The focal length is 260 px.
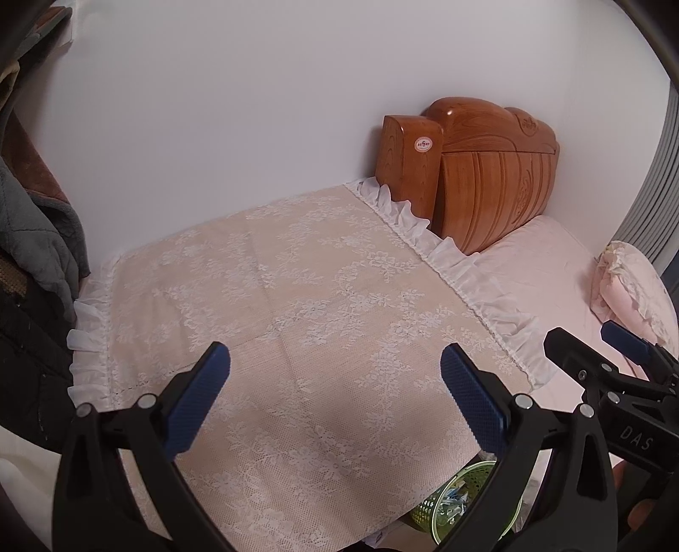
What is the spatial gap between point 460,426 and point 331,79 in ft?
2.08

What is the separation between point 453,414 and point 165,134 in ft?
2.05

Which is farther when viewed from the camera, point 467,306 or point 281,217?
point 281,217

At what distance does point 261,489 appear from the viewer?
0.681 ft

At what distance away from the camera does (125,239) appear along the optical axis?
0.41 metres

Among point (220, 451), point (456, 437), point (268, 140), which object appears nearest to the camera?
point (220, 451)

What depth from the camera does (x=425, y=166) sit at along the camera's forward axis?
0.55 meters

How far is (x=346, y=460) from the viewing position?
0.785 feet

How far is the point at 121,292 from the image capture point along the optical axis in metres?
0.36

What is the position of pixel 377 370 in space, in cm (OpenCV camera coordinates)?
(5.4, 12.0, 31.9)

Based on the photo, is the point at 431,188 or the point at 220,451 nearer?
the point at 220,451

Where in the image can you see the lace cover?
[297, 297]

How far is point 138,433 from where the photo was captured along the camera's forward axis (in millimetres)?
48

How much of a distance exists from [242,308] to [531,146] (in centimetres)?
124.4

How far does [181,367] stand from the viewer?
0.973 ft

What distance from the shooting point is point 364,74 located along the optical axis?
1.438 ft

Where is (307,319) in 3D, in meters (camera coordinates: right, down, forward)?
(-0.039, 0.061, 0.366)

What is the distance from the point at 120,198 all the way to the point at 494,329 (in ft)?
2.30
